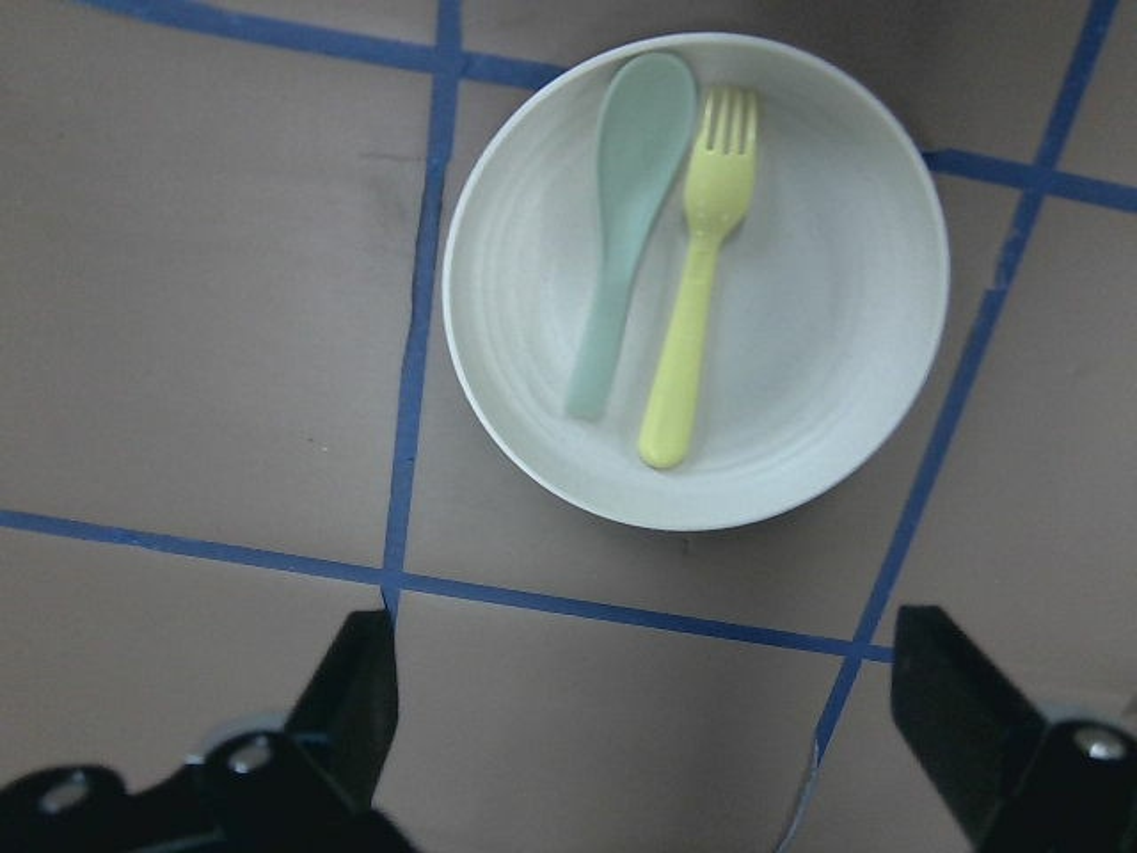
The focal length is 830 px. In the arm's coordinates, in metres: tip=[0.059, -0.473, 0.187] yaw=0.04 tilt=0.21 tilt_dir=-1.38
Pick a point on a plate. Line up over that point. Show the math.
Plate: pixel (830, 292)
Where the gripper would land: (603, 315)
Offset right in the picture ≈ 0.096 m
Offset up in the picture ≈ 0.008 m
Picture right, in the arm's axes = (cos(yaw), sin(yaw)) = (cos(0.04), sin(0.04)) = (0.999, 0.040)
Picture up, in the arm's axes = (-sin(yaw), cos(yaw)) = (-0.040, 0.999)
Move = offset right * picture right + offset up * picture up = 0.096 * (0.999, 0.040) + 0.008 * (-0.040, 0.999) = (0.096, 0.012) m
New position = tip + move = (0.059, -0.473) + (0.096, 0.012) = (0.155, -0.461) m
Length of the move = sqrt(0.096^2 + 0.012^2) = 0.097 m
Lined up to begin with (within 0.02 m)? 0.097 >= 0.02, so no
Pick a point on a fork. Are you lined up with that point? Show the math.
Fork: pixel (723, 150)
Where the gripper would land: (603, 315)
Offset right in the picture ≈ 0.046 m
Offset up in the picture ≈ 0.068 m
Picture right, in the arm's axes = (cos(yaw), sin(yaw)) = (cos(0.04), sin(0.04)) = (0.999, 0.040)
Picture up, in the arm's axes = (-sin(yaw), cos(yaw)) = (-0.040, 0.999)
Move = offset right * picture right + offset up * picture up = 0.046 * (0.999, 0.040) + 0.068 * (-0.040, 0.999) = (0.043, 0.070) m
New position = tip + move = (0.059, -0.473) + (0.043, 0.070) = (0.102, -0.403) m
Length of the move = sqrt(0.043^2 + 0.070^2) = 0.082 m
Lined up (within 0.02 m)? 0.082 >= 0.02, so no
